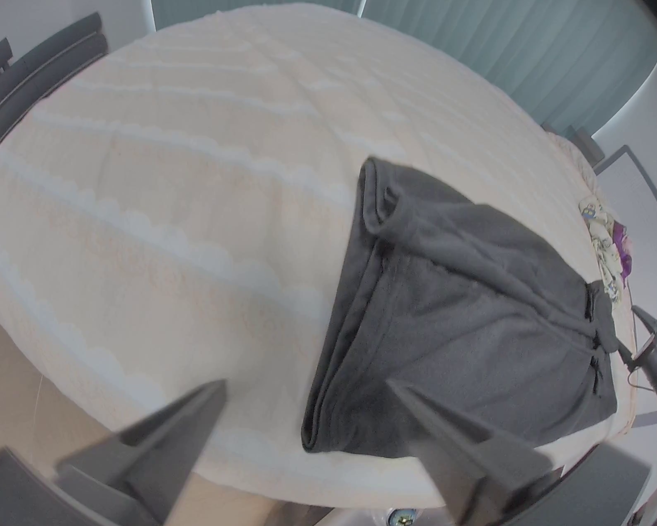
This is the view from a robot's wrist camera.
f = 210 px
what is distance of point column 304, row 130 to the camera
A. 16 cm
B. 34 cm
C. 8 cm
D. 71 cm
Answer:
A. 16 cm
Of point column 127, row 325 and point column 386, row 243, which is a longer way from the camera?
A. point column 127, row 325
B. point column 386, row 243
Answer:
B. point column 386, row 243
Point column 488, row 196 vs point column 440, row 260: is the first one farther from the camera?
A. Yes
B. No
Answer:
A. Yes
